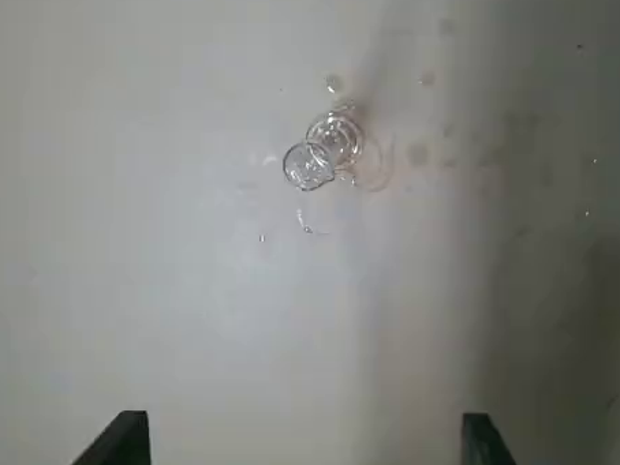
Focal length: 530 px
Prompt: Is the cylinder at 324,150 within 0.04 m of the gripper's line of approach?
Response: no

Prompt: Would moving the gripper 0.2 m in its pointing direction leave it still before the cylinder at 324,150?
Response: yes

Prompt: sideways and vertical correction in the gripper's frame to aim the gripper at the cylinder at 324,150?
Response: left 0.012 m; up 0.102 m

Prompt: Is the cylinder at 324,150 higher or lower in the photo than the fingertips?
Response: higher

